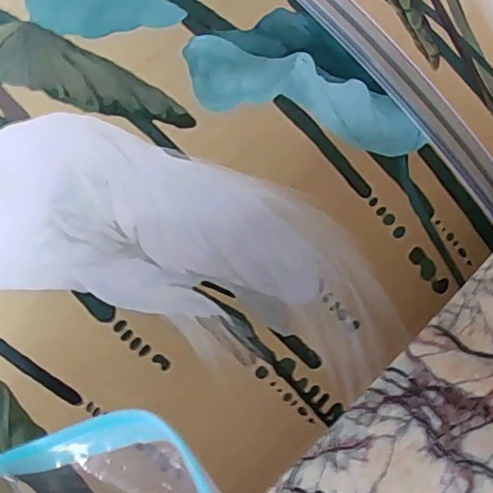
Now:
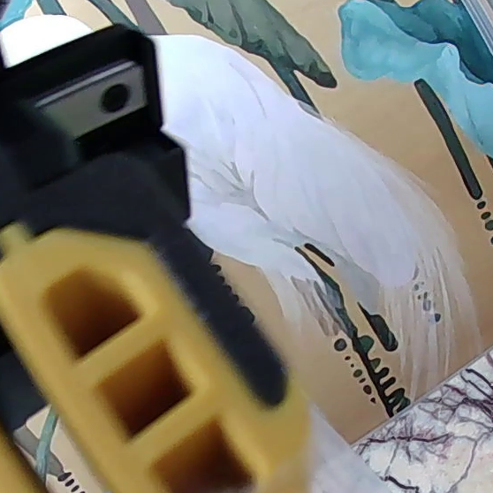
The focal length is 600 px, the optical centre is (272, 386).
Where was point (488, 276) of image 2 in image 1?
[400, 271]
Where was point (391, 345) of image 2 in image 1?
[315, 362]
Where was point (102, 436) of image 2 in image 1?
moved
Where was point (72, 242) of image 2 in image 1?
moved
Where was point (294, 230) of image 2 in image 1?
[187, 271]
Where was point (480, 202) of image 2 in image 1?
[371, 200]
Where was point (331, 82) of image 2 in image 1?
[190, 122]
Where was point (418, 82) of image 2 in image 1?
[277, 99]
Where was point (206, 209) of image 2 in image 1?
[99, 270]
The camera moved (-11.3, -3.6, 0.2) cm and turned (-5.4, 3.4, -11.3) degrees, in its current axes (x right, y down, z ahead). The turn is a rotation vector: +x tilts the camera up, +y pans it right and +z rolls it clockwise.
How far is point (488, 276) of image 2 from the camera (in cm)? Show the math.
Same point in image 1: (400, 271)
Lens distortion: too large to triangulate
Estimated depth ≈ 63.7 cm
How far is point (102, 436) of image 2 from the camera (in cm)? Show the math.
Same point in image 1: it moved, so can't triangulate
Estimated depth ≈ 6.5 cm
